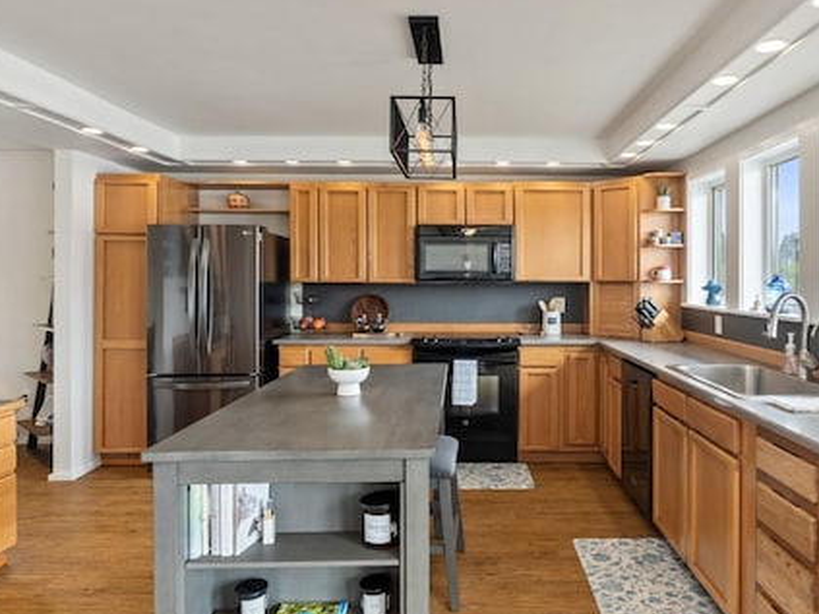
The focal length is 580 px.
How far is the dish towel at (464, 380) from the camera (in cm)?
435.2
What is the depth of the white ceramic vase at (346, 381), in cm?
241.4
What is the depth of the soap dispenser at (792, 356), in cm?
265.2
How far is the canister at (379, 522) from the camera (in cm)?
174.0
